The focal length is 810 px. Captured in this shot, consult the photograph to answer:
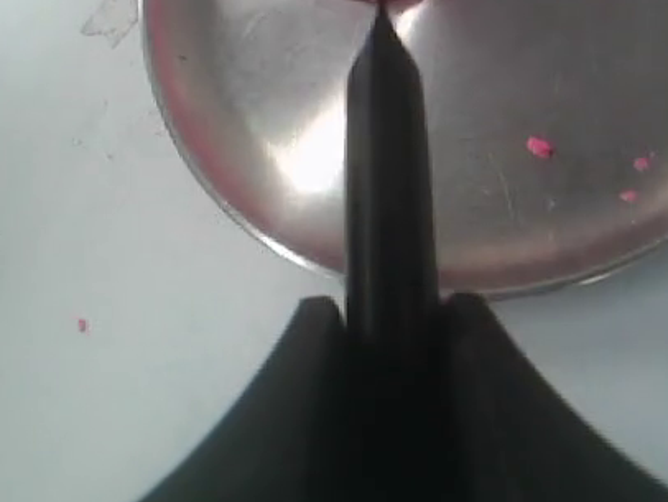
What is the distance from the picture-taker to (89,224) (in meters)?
0.34

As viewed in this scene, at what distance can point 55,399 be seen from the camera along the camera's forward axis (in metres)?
0.33

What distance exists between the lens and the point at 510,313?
265 millimetres

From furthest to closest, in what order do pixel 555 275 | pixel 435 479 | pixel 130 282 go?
pixel 130 282 → pixel 555 275 → pixel 435 479

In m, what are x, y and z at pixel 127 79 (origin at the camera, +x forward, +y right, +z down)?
(0.348, -0.088, -0.074)

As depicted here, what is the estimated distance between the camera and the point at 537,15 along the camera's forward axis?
0.28m

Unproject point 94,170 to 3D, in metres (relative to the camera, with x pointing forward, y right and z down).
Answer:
(0.346, -0.100, -0.034)

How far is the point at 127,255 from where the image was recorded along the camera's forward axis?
33.0 centimetres

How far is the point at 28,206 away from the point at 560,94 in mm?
228

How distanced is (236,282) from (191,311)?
0.02 meters

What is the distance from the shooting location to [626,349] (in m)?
0.25

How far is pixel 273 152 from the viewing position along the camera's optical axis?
12.01 inches

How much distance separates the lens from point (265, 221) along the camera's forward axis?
30.0 cm

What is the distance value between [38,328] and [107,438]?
2.25 inches

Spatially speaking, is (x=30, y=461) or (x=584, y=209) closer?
(x=584, y=209)

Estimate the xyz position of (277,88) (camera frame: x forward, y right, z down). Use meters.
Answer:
(0.310, -0.022, -0.063)

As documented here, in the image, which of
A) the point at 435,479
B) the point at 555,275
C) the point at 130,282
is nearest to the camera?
the point at 435,479

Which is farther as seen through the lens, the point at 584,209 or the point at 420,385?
the point at 584,209

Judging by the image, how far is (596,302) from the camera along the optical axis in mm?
255

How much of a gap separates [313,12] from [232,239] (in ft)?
0.31

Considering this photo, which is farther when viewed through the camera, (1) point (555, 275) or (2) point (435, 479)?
(1) point (555, 275)

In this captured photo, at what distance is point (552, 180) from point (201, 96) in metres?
0.14

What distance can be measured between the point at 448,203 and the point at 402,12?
7.6 centimetres
